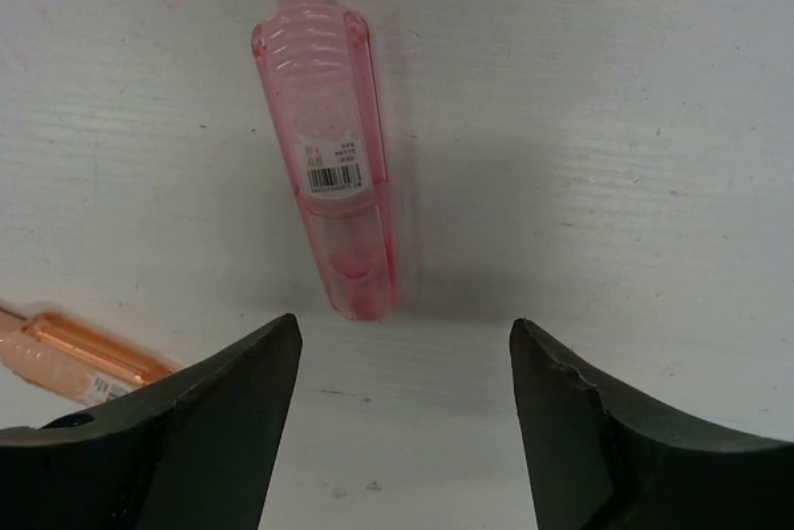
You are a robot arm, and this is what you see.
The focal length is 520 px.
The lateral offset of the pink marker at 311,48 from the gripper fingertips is 2.0 centimetres to the left.
